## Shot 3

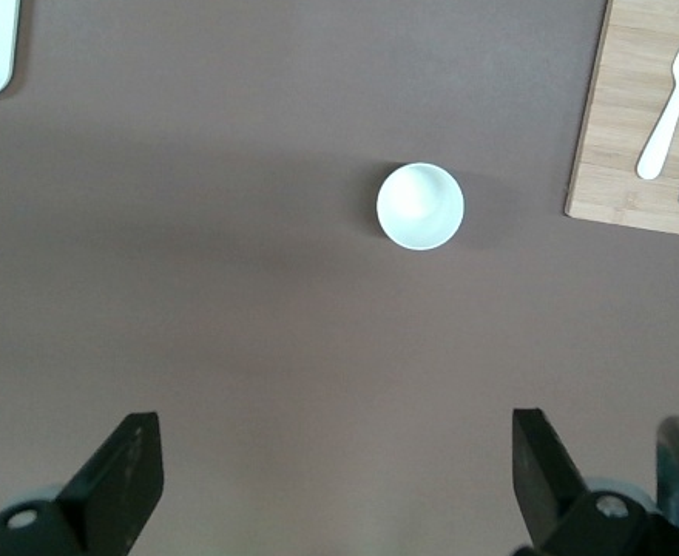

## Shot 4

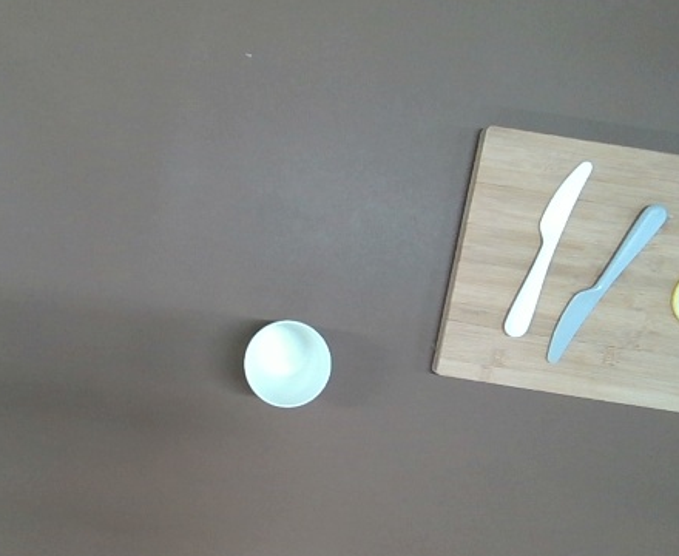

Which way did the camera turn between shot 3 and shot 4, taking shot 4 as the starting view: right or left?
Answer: left
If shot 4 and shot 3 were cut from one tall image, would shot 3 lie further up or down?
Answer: down
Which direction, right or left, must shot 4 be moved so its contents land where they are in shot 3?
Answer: right
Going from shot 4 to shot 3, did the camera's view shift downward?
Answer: yes
